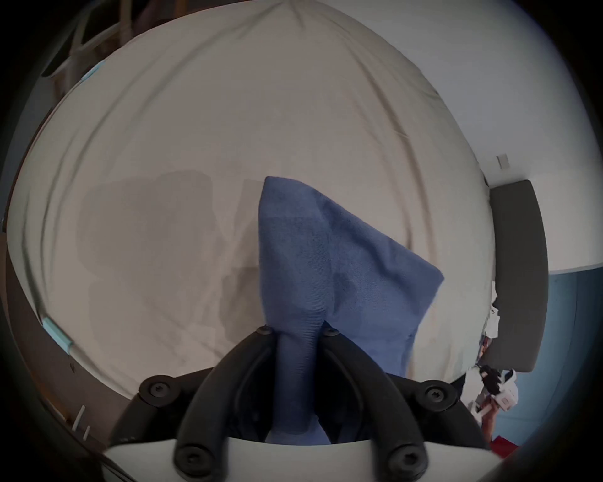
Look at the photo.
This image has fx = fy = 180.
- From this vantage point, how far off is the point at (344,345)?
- 7.7 cm
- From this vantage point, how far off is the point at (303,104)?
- 18.7 cm
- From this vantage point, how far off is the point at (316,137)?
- 18.6 cm
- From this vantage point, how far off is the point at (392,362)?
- 19.3 cm
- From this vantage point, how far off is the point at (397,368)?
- 19.8 cm
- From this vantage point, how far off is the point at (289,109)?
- 18.0 cm
